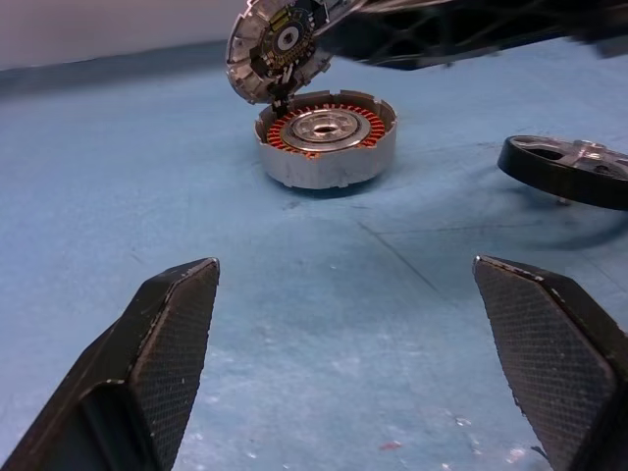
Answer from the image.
Which one is less deep in the scene, the spot at 25,359 or the spot at 153,227? -> The spot at 25,359
Can you tell how far the spot at 166,178 is from the camera? -> Roughly 28.8 cm
Tell me the distance between the camera and the spot at 244,352. -> Roughly 16.8 cm
Depth reading at the spot at 369,214? -> Roughly 23.4 cm
Please tell me whether the spot at 314,356 or the spot at 76,317 is farther from the camera. -> The spot at 76,317
